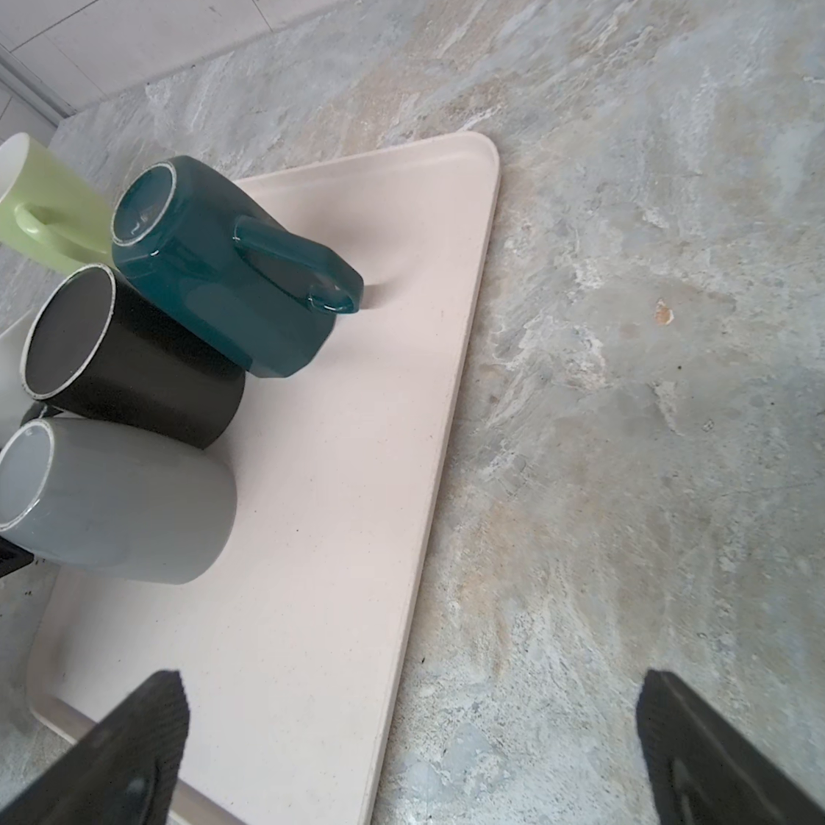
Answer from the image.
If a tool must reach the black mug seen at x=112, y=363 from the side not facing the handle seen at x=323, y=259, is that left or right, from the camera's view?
left
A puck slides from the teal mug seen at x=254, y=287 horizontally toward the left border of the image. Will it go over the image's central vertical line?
no
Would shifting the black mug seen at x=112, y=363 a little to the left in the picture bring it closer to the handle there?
no
